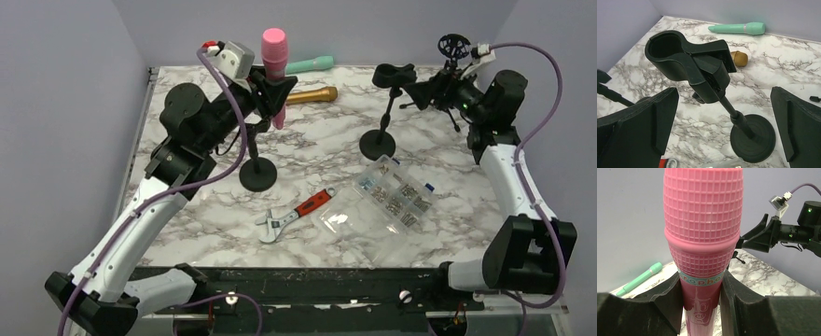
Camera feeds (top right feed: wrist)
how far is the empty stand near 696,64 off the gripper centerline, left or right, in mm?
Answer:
Left by 24 millimeters
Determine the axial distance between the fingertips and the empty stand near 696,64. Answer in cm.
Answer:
Approx. 1.7 centimeters
